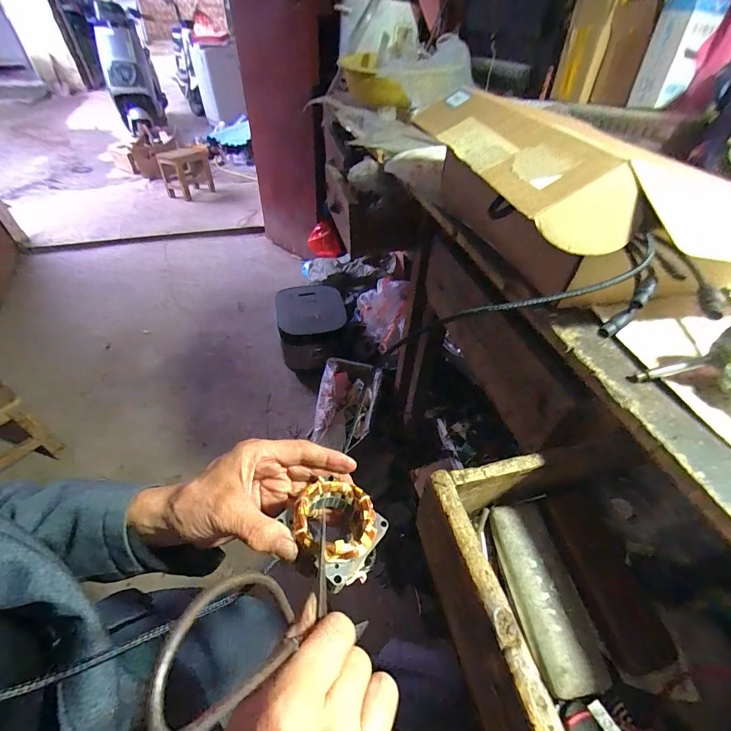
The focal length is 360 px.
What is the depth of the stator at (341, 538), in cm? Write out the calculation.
Endpoints: (285, 509), (365, 580)
Actual size ≈ 8.3 cm
Size in the image = √((365 − 285)² + (580 − 509)²) = 107 px
Depth = focal length × actual size ÷ size in the image = 360 × 8.3 ÷ 107 = 27.9 cm
